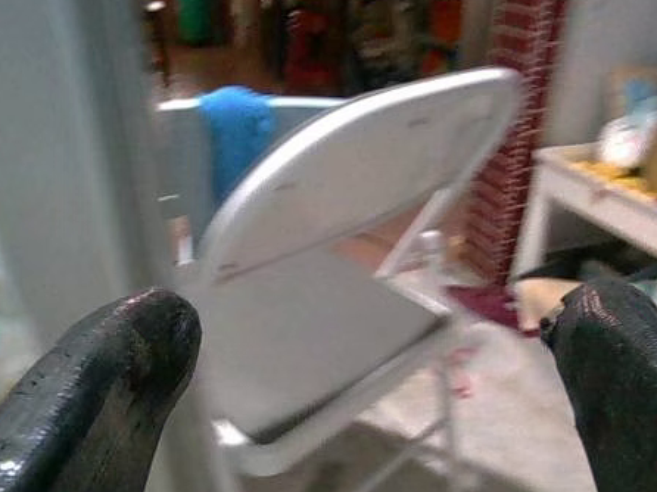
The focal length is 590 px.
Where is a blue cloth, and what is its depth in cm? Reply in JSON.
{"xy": [237, 117], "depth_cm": 88.6}
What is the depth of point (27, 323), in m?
0.437
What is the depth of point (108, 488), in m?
0.071
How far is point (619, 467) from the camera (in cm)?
8.0
